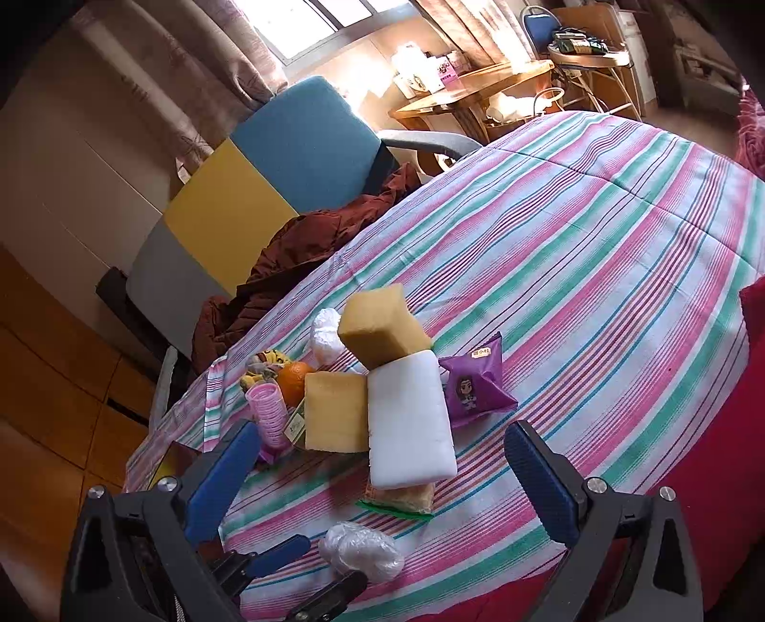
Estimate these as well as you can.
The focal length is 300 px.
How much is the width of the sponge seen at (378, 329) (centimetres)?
About 6.1cm
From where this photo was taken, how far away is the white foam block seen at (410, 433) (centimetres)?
About 18.6cm
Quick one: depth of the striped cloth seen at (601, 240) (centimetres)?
About 21.2cm
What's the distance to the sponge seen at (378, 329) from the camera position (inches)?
About 8.3in
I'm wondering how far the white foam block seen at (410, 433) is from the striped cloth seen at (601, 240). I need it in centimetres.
About 24.7cm
